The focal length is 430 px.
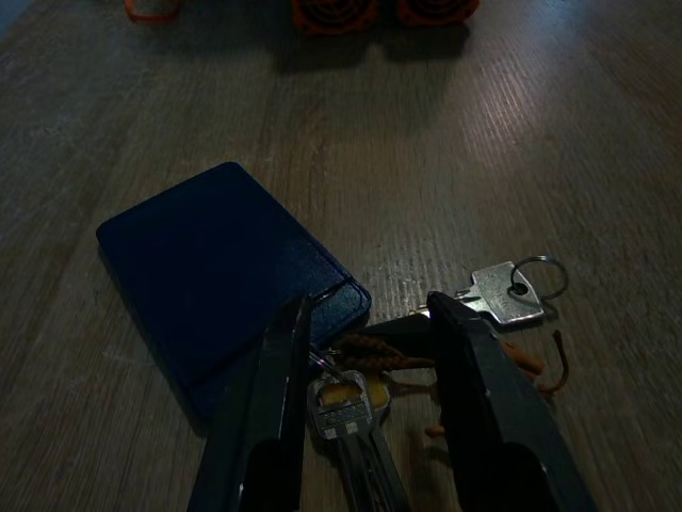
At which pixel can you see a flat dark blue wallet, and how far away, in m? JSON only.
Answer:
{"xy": [214, 268], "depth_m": 0.174}

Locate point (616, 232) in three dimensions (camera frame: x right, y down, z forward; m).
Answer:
(0.119, -0.012, 0.178)

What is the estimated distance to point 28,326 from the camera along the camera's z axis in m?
0.169

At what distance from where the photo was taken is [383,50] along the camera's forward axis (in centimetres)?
29.6

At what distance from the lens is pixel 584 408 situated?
133 millimetres

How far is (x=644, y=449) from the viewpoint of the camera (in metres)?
0.125

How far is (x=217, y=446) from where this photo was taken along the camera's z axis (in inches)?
2.68

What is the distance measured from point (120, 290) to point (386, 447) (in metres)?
0.128

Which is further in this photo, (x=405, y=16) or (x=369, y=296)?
(x=405, y=16)

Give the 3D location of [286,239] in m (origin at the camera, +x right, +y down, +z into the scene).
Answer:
(-0.023, -0.009, 0.182)

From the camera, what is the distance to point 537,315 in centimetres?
15.2

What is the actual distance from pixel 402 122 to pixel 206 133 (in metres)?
0.115

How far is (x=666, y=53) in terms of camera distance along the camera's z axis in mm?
267

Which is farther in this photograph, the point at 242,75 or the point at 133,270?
the point at 242,75

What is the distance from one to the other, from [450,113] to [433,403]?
17.0cm

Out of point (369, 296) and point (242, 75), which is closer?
point (369, 296)

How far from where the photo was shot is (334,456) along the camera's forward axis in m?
0.131

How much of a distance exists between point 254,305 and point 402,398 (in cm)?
6.4
